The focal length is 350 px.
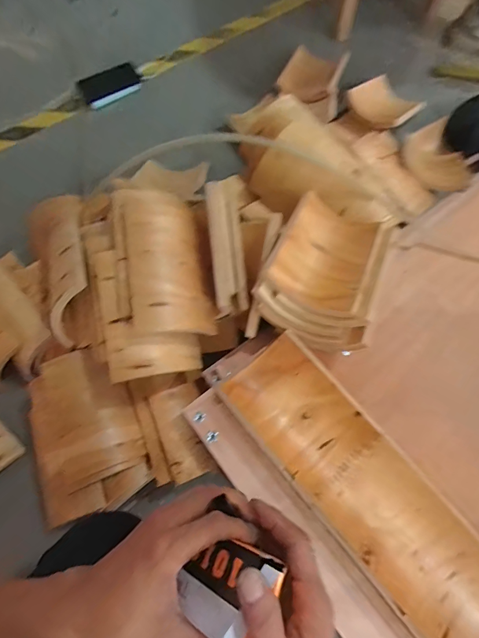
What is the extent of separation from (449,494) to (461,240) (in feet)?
1.414

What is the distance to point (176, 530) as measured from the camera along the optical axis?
0.265m

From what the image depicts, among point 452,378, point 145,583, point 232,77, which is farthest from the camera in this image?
point 232,77

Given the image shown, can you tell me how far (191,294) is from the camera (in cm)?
52.2

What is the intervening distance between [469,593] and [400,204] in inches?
25.01

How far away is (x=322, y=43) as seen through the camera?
108.2cm

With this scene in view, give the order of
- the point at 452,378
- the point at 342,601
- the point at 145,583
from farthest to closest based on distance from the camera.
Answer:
1. the point at 452,378
2. the point at 342,601
3. the point at 145,583

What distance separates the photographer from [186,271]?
0.545 metres

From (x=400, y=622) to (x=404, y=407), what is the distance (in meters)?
0.268

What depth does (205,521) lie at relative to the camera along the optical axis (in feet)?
0.886

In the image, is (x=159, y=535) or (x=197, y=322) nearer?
(x=159, y=535)

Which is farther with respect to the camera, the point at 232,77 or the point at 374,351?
the point at 232,77

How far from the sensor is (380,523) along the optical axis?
480 millimetres

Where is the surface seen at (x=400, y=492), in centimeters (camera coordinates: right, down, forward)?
(22.3, 23.9, 48.9)

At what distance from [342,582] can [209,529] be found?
0.332m

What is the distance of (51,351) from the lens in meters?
0.645

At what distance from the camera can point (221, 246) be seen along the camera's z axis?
21.50 inches

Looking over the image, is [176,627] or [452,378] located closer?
[176,627]

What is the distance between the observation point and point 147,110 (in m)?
0.983

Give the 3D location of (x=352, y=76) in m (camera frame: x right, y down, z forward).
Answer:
(0.325, -0.701, 1.022)

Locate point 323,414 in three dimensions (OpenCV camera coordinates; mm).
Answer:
(123, 140, 519)

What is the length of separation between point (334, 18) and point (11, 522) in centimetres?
149.5

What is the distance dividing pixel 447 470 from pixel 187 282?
1.549ft
